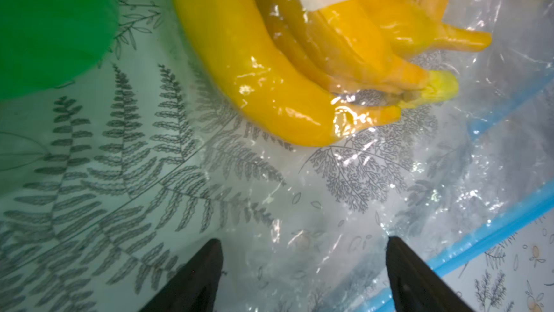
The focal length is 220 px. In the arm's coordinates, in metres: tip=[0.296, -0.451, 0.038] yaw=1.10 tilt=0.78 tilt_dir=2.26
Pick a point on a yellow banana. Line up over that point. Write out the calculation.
Yellow banana: at (280, 100)
Going straight down, the gripper lands at: (288, 237)
Offset right in the picture ~ -0.015 m
Offset up in the picture ~ 0.058 m
Picture right, in the arm's axes = (cos(yaw), sin(yaw)) = (cos(1.10), sin(1.10)) = (0.454, 0.891)
Picture up, in the arm's axes = (-sin(yaw), cos(yaw)) = (-0.891, 0.454)
Move = offset right * picture right + offset up * picture up = -0.015 * (0.454, 0.891) + 0.058 * (-0.891, 0.454) = (-0.058, 0.013) m
Goal = tip + move = (0.296, -0.451) + (-0.058, 0.013) = (0.238, -0.438) m
Distance to move = sqrt((-0.058)**2 + 0.013**2) = 0.059 m
Lined up to begin with (within 0.02 m)? 0.059 >= 0.02, so no
